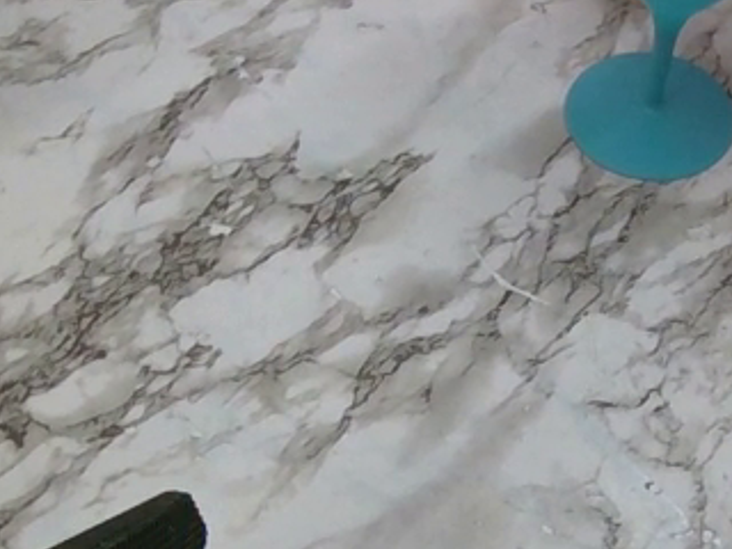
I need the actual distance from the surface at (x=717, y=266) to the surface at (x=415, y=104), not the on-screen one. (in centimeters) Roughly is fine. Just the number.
15

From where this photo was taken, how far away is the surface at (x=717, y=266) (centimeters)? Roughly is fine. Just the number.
38

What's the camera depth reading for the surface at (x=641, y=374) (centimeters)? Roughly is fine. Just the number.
36

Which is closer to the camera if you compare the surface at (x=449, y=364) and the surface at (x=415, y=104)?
surface at (x=449, y=364)

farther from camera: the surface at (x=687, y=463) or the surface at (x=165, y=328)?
surface at (x=165, y=328)

